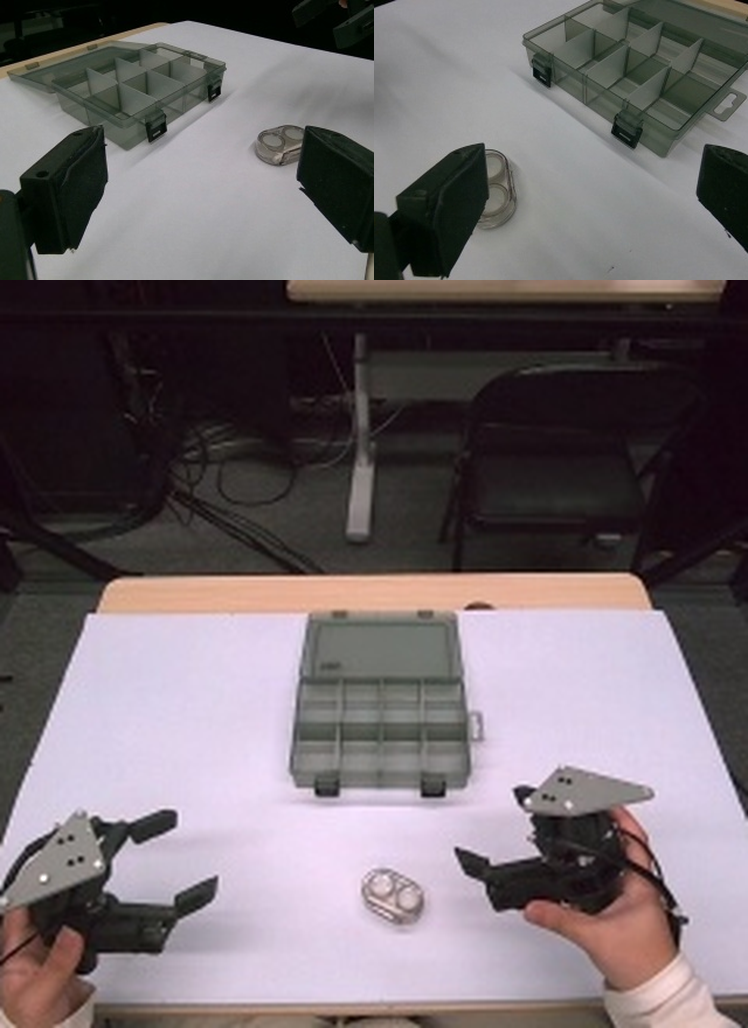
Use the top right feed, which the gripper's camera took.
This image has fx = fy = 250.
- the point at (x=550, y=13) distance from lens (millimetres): 393
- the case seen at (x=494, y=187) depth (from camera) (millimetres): 199
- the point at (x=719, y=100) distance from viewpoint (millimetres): 210
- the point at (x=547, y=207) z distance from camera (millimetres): 204
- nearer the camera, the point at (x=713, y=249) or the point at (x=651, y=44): point at (x=713, y=249)
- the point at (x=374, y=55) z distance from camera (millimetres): 352
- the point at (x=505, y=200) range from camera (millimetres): 191
